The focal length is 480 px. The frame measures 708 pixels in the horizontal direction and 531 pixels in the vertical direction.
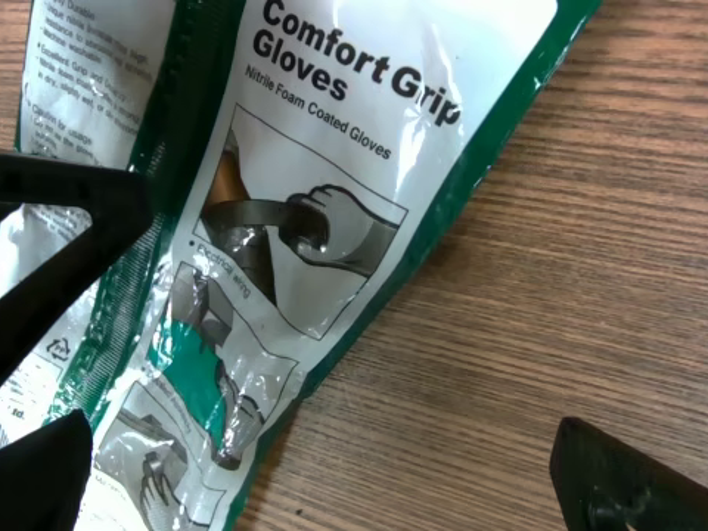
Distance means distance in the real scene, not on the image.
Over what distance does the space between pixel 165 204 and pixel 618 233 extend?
4.44 inches

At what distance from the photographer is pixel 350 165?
106 mm

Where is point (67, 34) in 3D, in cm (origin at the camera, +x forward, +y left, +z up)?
(12.2, 7.7, 6.2)

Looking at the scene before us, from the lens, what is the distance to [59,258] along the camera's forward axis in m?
0.109

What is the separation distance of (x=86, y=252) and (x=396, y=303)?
3.13 inches

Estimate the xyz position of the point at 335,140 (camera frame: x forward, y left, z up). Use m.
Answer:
(0.106, 0.004, 0.028)

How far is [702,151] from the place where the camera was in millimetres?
101

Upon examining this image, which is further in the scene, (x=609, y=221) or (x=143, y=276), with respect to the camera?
(x=143, y=276)

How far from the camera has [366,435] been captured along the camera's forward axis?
14.0 centimetres

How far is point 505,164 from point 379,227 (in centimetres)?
3.3

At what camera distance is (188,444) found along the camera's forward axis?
147 millimetres

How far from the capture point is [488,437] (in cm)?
12.9

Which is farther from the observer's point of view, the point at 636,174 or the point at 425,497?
the point at 425,497

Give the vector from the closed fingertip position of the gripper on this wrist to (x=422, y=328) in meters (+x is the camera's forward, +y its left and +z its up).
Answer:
(0.033, -0.025, 0.018)

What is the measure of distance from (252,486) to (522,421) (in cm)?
8.9

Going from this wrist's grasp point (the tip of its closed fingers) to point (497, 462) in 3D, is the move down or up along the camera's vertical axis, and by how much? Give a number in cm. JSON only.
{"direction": "down", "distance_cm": 1.8}

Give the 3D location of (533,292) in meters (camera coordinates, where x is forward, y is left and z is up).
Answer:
(0.117, -0.043, -0.007)

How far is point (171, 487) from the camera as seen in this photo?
154mm

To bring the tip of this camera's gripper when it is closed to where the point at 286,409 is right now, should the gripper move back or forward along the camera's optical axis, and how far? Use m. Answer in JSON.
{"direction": "forward", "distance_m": 0.042}

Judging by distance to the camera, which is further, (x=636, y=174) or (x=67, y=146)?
(x=67, y=146)

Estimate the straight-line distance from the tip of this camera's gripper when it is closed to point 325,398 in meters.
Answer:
0.047

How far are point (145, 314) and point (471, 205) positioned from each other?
0.327ft

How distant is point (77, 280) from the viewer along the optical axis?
110mm

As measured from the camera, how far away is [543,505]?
129 millimetres
